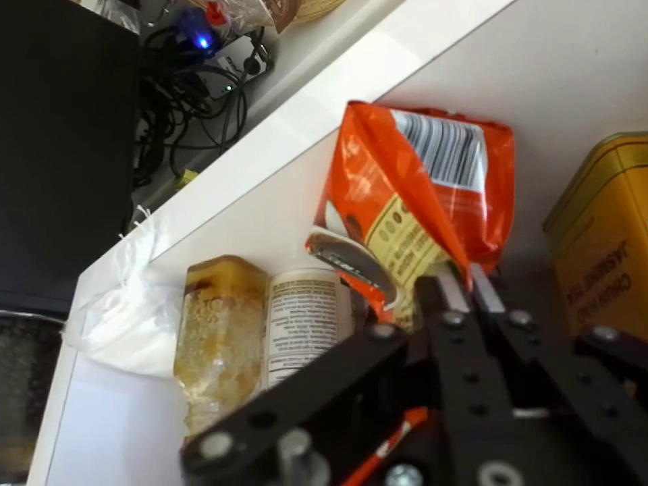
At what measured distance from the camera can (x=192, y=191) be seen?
0.296 m

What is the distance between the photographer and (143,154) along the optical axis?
2.768 ft

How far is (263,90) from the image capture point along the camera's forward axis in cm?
74.5

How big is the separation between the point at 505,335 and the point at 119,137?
48.5 centimetres

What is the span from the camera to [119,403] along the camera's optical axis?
1.189 feet

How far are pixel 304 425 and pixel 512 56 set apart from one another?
0.463ft

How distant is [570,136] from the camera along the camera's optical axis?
20.2 cm

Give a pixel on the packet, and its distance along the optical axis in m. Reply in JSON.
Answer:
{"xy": [471, 196], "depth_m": 0.163}

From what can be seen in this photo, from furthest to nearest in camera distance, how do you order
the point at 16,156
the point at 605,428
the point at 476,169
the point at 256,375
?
the point at 16,156 > the point at 256,375 > the point at 476,169 > the point at 605,428

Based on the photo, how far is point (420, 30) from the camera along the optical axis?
17.8cm

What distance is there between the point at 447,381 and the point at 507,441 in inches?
0.77

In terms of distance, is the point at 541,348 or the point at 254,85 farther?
the point at 254,85

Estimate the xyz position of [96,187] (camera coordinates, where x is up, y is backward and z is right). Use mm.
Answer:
(51, -476, -209)

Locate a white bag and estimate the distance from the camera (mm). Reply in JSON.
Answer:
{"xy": [133, 323], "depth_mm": 326}

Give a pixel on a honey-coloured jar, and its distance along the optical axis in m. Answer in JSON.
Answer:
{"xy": [219, 323], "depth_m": 0.288}

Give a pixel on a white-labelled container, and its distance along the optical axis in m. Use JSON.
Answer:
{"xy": [302, 316], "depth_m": 0.298}

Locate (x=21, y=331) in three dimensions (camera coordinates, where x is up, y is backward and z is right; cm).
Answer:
(-6.9, -40.6, -23.3)

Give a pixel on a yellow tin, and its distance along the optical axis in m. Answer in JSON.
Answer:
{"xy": [619, 269], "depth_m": 0.190}

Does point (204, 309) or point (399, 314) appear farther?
point (204, 309)

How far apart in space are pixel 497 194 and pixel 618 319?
0.083 m

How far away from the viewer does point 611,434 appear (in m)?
0.078

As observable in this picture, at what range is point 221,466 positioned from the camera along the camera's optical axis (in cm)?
8.3
